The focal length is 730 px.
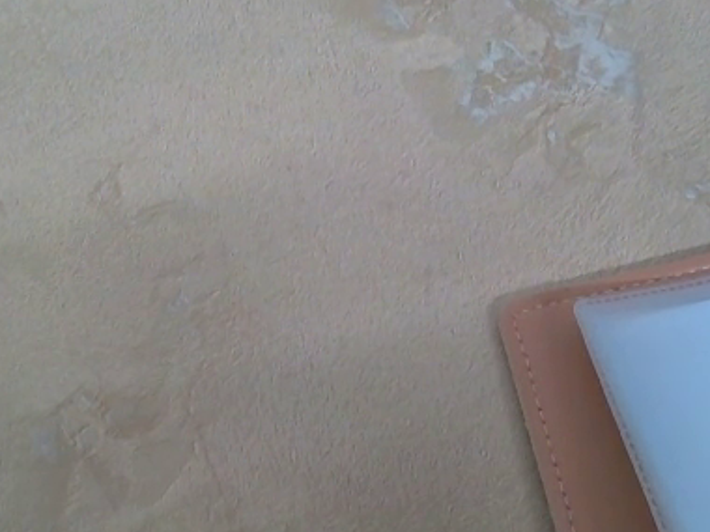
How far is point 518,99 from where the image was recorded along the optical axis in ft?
0.59

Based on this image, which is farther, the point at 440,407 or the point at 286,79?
the point at 286,79

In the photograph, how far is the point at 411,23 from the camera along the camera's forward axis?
0.19 metres

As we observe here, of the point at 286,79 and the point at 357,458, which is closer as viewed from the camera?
the point at 357,458

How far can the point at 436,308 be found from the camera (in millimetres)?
166

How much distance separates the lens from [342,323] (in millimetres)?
166

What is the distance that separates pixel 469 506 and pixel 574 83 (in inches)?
4.03

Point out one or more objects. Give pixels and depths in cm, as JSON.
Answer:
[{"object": "open pink wallet", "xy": [580, 519], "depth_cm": 15.0}]

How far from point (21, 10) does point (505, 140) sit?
0.13 m

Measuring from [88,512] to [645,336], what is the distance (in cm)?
12.8

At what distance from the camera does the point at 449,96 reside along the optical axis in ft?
0.59

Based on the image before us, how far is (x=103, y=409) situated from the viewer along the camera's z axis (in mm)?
165

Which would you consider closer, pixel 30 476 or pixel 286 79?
pixel 30 476

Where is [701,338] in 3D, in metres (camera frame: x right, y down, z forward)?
(0.073, 0.015, 0.154)

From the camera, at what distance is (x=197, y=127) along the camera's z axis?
18.4cm

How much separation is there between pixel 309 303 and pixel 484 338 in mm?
41

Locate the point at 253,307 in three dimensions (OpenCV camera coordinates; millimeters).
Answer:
(-24, 10, 169)

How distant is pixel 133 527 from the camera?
0.512ft
